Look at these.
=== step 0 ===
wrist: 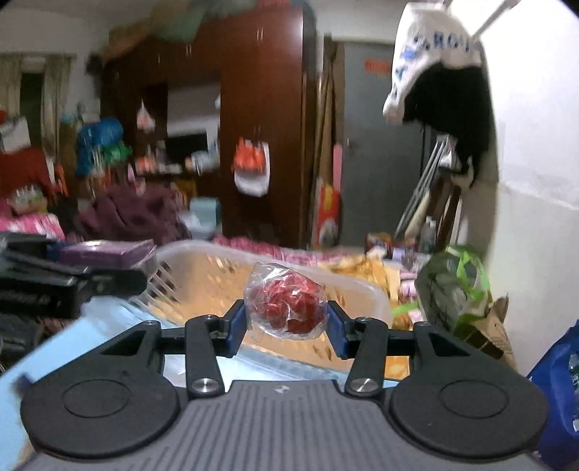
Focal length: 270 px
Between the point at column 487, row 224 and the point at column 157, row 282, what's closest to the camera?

Of the point at column 487, row 224 and the point at column 157, row 282, nearest the camera position is the point at column 157, row 282.

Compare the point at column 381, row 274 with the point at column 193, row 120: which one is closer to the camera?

When the point at column 381, row 274 and the point at column 193, row 120 are compared by distance to the camera, the closer is the point at column 381, row 274.

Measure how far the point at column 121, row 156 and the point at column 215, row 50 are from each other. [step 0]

The real-world distance between the point at column 121, row 156 and the point at column 215, row 50 is approximately 1.55 m.

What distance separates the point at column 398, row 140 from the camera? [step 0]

From the look of it, the point at column 398, row 140 is 2.25 m from the camera.

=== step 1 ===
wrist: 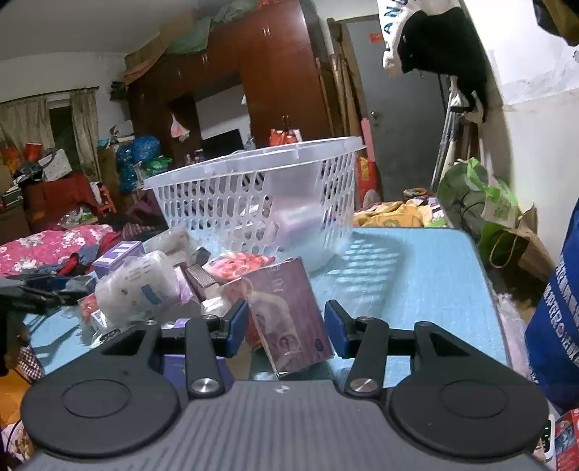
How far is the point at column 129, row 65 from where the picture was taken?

The photo places the point at column 129, row 65 at a depth of 2.76 m.

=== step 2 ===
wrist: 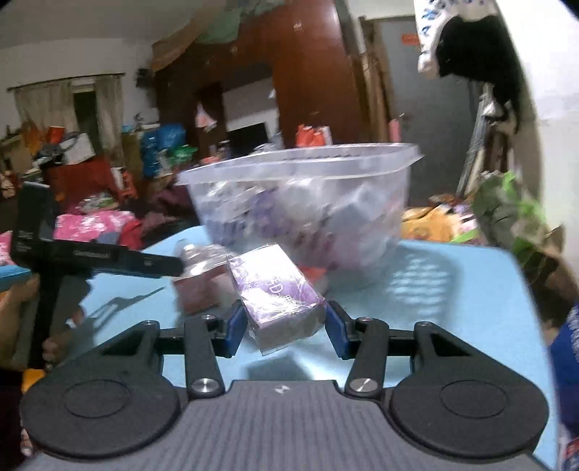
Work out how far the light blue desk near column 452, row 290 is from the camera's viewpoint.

From the viewpoint of this photo, the light blue desk near column 452, row 290 is 0.23 m away.

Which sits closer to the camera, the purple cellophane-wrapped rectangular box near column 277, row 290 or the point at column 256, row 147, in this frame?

Of the two, the purple cellophane-wrapped rectangular box near column 277, row 290 and the point at column 256, row 147, the one nearest the camera is the purple cellophane-wrapped rectangular box near column 277, row 290.

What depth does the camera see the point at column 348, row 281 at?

The point at column 348, row 281 lies at roughly 0.26 m from the camera.

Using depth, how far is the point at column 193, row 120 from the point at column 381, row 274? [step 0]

The segment joining the point at column 193, row 120 and the point at column 381, row 274 has a length of 2.81 m.

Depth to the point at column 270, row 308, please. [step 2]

From the look of it, the point at column 270, row 308 is 0.12 m from the camera.

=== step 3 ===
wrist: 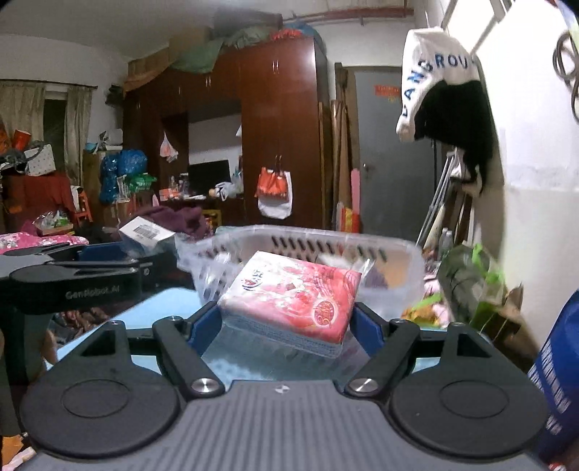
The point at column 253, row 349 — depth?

The depth of the point at column 253, row 349 is 0.32 m.

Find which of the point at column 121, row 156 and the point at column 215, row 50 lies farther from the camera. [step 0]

Of the point at column 121, row 156 and the point at column 215, row 50, the camera is farther from the point at column 121, row 156.

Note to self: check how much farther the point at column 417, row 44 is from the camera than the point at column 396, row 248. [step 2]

The front-to-back separation from the point at column 396, row 248 back to the point at column 417, row 44 is 1.48 m.

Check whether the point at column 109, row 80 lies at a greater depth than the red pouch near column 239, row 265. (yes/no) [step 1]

yes

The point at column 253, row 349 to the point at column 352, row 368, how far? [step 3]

Measured in 3D, the distance from the point at column 253, row 349 to the point at column 352, row 368 is 0.13 m.

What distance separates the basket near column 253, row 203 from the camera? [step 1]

The estimated depth of the basket near column 253, row 203 from the camera is 0.26 m.

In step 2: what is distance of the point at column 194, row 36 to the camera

From the lens, the point at column 194, row 36 is about 2.46 m away.

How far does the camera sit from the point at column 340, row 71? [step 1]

In camera coordinates, the point at column 340, row 71 has a depth of 2.31 m.

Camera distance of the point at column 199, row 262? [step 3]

The range from the camera to the point at column 199, row 262 is 0.30 m.

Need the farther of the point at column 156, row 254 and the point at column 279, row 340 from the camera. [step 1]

Checking the point at column 156, row 254 against the point at column 279, row 340, the farther from the camera turns out to be the point at column 156, row 254.

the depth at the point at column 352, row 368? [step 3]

Relative to the camera, the point at column 352, row 368 sits at a depth of 0.25 m.

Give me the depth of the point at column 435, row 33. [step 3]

Seen from the camera, the point at column 435, row 33 lies at a depth of 0.86 m.

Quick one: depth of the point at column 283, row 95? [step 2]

In camera coordinates, the point at column 283, row 95 has a depth of 2.36 m.

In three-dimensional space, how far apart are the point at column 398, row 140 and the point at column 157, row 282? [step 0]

The point at column 398, row 140 and the point at column 157, row 282 sit about 2.49 m from each other.

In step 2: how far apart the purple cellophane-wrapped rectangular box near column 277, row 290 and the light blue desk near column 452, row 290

A string stretched from the purple cellophane-wrapped rectangular box near column 277, row 290 to the light blue desk near column 452, row 290 would measure 0.19 m.

